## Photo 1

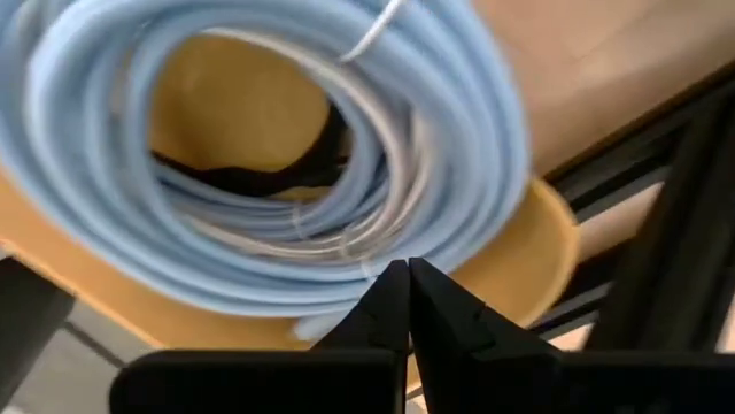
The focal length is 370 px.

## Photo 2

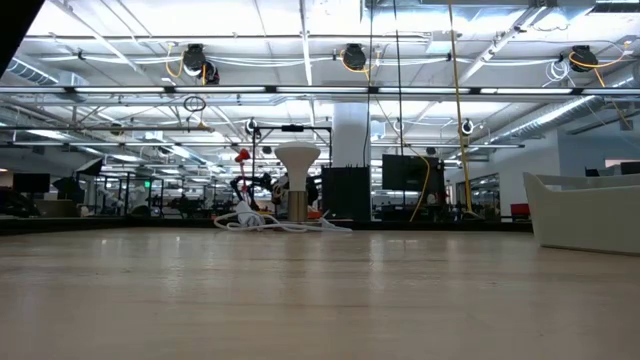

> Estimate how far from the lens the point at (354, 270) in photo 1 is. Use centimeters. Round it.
The range from the camera to the point at (354, 270) in photo 1 is 16 cm.
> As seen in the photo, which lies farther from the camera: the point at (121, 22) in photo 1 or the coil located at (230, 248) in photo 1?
Of the pair the point at (121, 22) in photo 1 and the coil located at (230, 248) in photo 1, the one farther out is the coil located at (230, 248) in photo 1.
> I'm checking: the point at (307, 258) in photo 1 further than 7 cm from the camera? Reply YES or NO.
YES
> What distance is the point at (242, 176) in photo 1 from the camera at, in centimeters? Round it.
The distance from the camera to the point at (242, 176) in photo 1 comes out to 18 cm.
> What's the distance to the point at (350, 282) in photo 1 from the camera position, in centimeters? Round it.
The point at (350, 282) in photo 1 lies at roughly 16 cm from the camera.
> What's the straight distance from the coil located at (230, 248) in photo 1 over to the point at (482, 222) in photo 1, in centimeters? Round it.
The distance separating the coil located at (230, 248) in photo 1 and the point at (482, 222) in photo 1 is roughly 10 cm.
